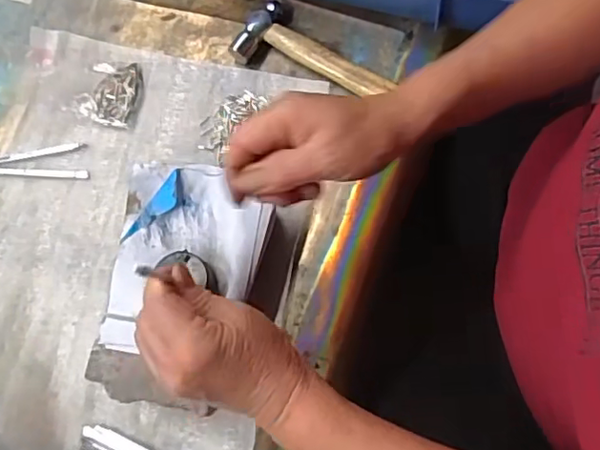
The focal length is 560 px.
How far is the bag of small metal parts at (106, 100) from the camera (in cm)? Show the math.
Opposite edges: (78, 99), (142, 98)
True size ≈ 5.5 cm
Size in the image = √((142 - 78)² + (99 - 98)²) = 64 px
Distance from the camera = focal length × true size / size in the image = 560 × 5.5 / 64 = 48.1 cm
